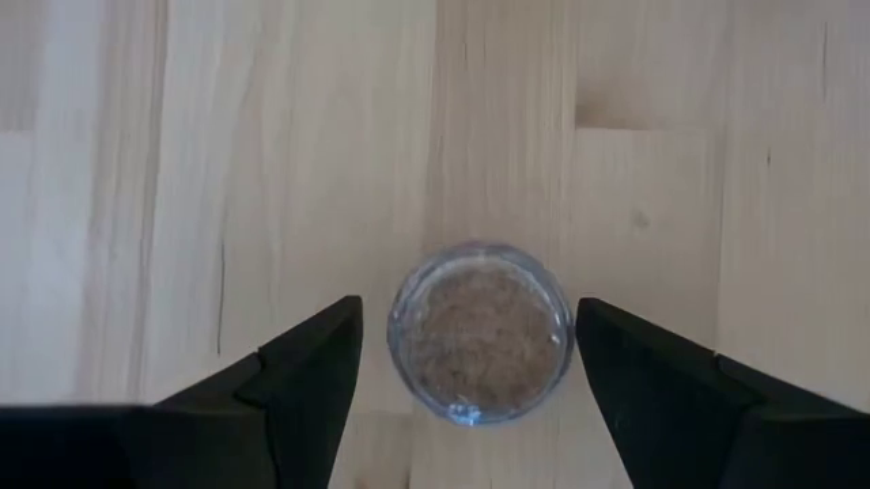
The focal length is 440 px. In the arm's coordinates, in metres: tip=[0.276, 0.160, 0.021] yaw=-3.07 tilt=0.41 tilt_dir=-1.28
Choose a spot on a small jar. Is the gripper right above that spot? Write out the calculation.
Small jar: at (479, 330)
Where the gripper would land: (475, 317)
Gap right in the picture ≈ 0.000 m
Gap up in the picture ≈ 0.000 m
Picture right, in the arm's axes = (cos(yaw), sin(yaw)) = (cos(-3.07), sin(-3.07)) = (-0.997, -0.072)
Picture up, in the arm's axes = (-sin(yaw), cos(yaw)) = (0.072, -0.997)
Move = gap right * picture right + gap up * picture up = 0.000 * (-0.997, -0.072) + 0.000 * (0.072, -0.997) = (0.000, 0.000) m
Target = tip + move = (0.276, 0.160) + (0.000, 0.000) = (0.276, 0.160) m
Length of the move = sqrt(0.000^2 + 0.000^2) = 0.000 m
Lined up (within 0.02 m)? 0.000 < 0.02, so yes
